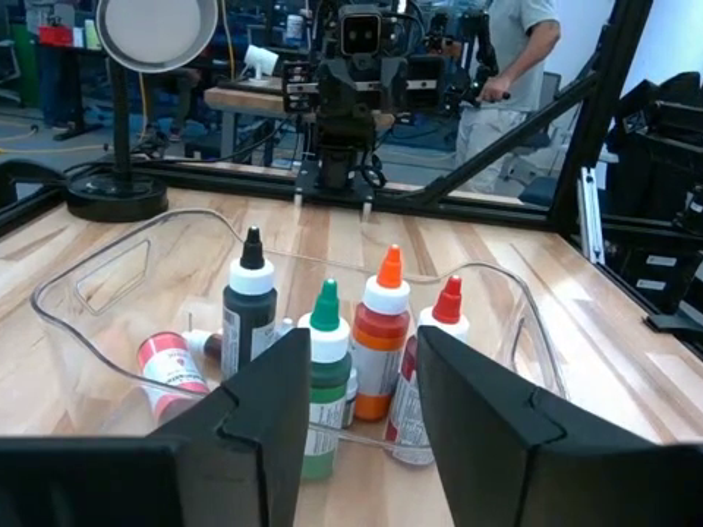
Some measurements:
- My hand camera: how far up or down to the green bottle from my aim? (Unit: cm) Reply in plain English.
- Moving 7.4 cm down aligns it.
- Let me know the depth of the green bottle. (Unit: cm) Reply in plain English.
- I'd say 24.7 cm.
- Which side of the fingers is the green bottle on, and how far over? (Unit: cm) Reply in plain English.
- Just about 0.7 cm to the left.
